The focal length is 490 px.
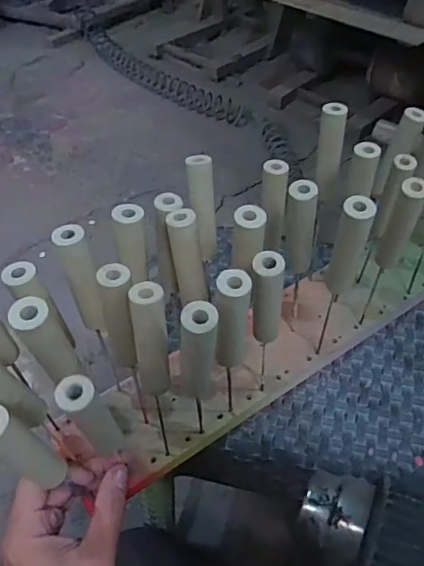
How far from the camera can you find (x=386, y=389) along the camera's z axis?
0.436m

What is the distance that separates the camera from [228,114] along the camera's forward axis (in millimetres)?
1690

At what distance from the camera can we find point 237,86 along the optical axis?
1.798 meters

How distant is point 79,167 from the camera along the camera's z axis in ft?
5.157

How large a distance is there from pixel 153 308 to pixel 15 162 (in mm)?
1538

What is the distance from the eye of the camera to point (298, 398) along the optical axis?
1.439 feet

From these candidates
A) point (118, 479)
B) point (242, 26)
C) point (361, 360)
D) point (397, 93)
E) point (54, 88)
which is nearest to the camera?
point (118, 479)

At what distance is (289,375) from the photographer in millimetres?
432

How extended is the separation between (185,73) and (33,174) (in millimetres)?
696

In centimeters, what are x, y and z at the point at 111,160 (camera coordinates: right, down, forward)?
(-30.5, -37.8, 156.7)

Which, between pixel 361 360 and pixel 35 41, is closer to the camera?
pixel 361 360

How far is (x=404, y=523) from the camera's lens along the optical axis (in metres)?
0.207

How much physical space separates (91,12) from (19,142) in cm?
91.3

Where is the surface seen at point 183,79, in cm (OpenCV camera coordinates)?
(-9.8, -72.6, 181.0)

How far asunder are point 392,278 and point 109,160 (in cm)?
124.0

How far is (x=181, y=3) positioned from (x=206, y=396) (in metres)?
2.657

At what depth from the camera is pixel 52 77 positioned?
2.055 m

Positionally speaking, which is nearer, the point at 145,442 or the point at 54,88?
the point at 145,442

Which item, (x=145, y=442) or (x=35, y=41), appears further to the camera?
(x=35, y=41)

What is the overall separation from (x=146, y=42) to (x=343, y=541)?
2.174 meters

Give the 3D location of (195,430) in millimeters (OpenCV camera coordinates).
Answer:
(-13, 124, 401)

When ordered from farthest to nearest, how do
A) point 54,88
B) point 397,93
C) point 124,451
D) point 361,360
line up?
point 54,88 → point 397,93 → point 361,360 → point 124,451

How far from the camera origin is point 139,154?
61.63 inches
